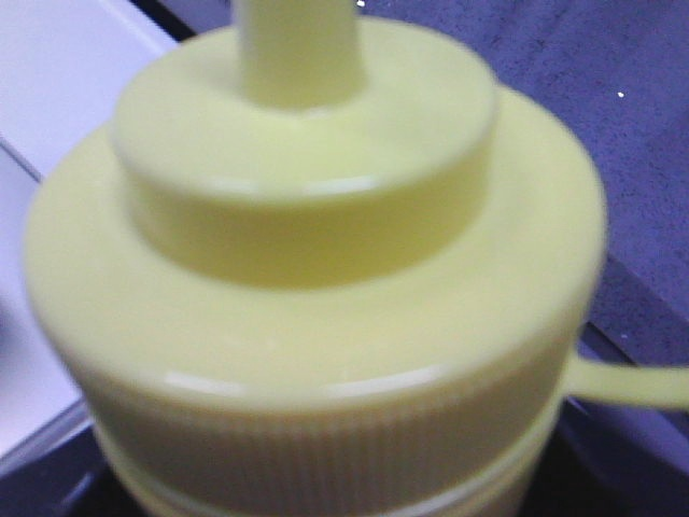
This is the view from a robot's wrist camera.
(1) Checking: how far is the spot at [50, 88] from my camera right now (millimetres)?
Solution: 315 mm
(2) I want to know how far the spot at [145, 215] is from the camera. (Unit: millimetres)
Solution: 59 mm
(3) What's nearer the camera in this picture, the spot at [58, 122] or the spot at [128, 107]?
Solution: the spot at [128, 107]
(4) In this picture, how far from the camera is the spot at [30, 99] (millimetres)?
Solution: 306 mm
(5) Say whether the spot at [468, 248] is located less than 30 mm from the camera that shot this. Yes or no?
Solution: no
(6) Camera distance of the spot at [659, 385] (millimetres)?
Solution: 72 mm
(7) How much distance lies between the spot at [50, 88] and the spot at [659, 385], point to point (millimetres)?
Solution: 343 mm
